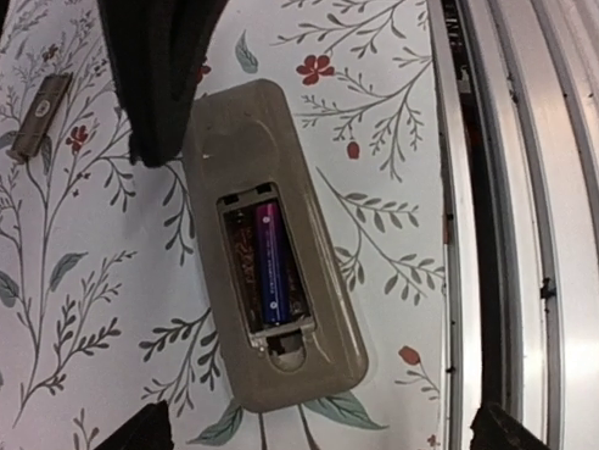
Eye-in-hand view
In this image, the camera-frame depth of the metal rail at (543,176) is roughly 159mm.
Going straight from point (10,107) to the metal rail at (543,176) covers 307mm.
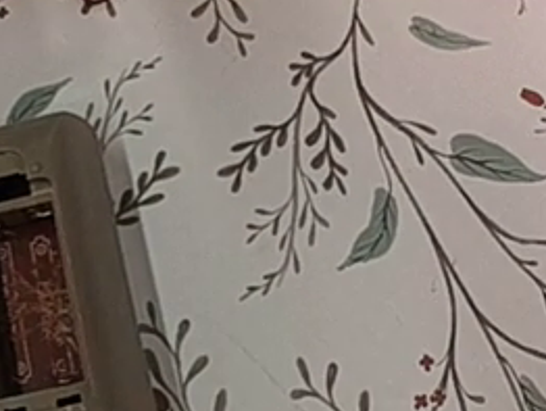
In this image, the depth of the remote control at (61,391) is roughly 149mm.
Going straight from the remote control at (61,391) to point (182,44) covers 111mm.
